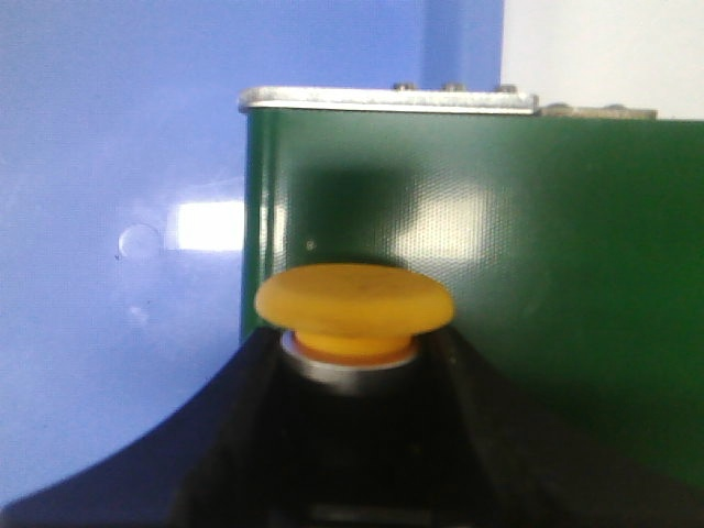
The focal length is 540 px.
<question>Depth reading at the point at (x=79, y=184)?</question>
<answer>Roughly 21.5 centimetres from the viewpoint.</answer>
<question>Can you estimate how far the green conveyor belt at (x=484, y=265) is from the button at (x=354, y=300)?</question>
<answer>It comes to 5.2 centimetres.</answer>
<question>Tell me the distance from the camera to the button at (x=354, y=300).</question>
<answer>Close to 11.2 centimetres.</answer>
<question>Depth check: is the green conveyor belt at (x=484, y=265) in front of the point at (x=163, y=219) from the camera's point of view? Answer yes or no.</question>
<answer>Yes.</answer>
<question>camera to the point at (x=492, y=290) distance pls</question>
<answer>The point at (x=492, y=290) sits about 15.0 centimetres away.</answer>
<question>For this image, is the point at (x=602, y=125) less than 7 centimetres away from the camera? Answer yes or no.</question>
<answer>No.</answer>
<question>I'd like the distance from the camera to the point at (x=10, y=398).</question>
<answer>The camera is 21.5 centimetres from the point at (x=10, y=398).</answer>
